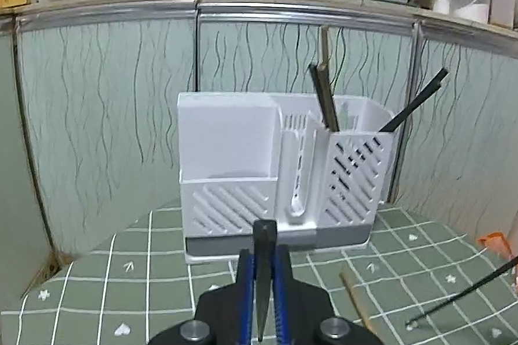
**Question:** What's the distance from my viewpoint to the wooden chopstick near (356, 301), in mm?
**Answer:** Approx. 363mm

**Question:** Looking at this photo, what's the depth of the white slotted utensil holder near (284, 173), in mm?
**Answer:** Approx. 389mm

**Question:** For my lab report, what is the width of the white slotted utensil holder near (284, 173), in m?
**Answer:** Approx. 0.243m

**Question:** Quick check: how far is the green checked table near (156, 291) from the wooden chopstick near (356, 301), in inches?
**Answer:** Approx. 8.6in

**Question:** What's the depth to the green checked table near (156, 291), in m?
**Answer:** Approx. 0.367m

